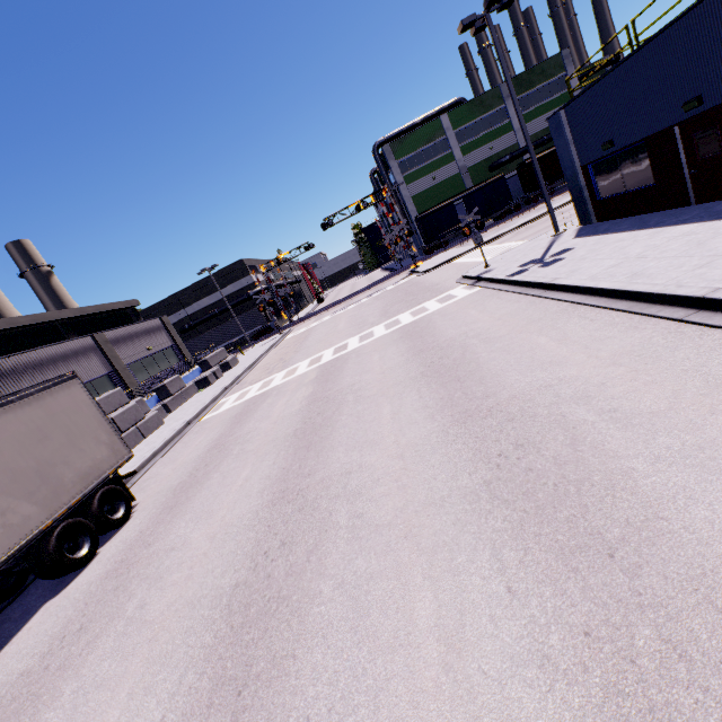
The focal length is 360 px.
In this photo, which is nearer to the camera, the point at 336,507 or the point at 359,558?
the point at 359,558

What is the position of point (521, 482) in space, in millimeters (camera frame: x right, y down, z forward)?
(1960, 1479, 4402)

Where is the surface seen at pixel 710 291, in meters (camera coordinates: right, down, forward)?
(5.72, -1.14, 5.91)

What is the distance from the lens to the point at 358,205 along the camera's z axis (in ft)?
125

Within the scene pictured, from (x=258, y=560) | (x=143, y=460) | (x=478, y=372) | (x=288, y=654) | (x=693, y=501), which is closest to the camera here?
(x=693, y=501)

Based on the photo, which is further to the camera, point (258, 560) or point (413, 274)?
point (413, 274)

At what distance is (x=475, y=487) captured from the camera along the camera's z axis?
15.3 ft

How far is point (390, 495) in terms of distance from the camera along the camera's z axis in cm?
533

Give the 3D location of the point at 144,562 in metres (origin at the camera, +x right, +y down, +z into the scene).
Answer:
(-4.14, 3.86, 6.92)

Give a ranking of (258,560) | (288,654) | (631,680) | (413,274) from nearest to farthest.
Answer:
(631,680), (288,654), (258,560), (413,274)

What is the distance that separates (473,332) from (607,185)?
397 inches

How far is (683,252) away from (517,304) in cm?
396

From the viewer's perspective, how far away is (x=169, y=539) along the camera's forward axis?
732 cm

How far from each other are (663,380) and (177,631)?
733 centimetres

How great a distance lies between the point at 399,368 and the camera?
1067cm

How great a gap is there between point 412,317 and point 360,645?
47.0ft

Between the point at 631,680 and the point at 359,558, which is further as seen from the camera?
the point at 359,558

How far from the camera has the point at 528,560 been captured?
3.46 m

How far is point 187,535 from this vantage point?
7137 millimetres

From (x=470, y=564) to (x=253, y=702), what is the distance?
245 centimetres

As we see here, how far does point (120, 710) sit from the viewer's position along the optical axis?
404 centimetres

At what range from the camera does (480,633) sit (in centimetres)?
306

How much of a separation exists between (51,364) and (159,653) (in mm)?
20639
